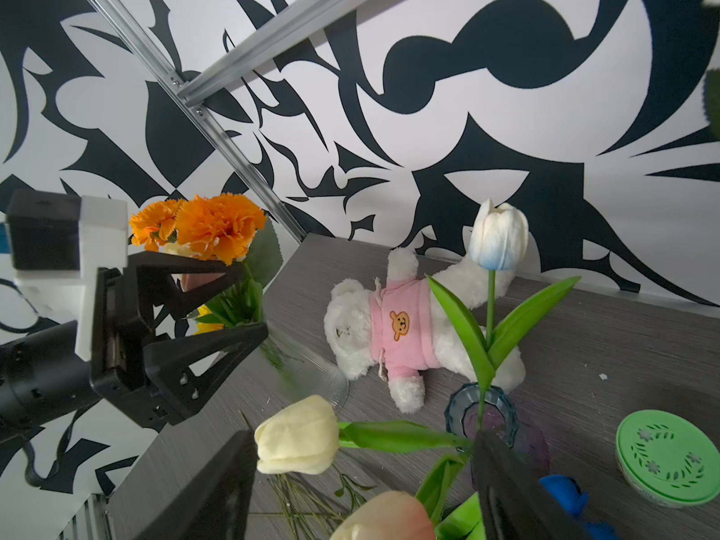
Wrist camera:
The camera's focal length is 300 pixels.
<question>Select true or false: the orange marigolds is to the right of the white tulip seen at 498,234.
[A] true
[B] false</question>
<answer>[B] false</answer>
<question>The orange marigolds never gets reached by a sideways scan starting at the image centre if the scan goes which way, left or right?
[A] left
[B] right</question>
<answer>[B] right</answer>
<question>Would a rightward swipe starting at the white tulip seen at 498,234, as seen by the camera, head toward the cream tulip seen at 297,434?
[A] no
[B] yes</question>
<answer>[A] no</answer>
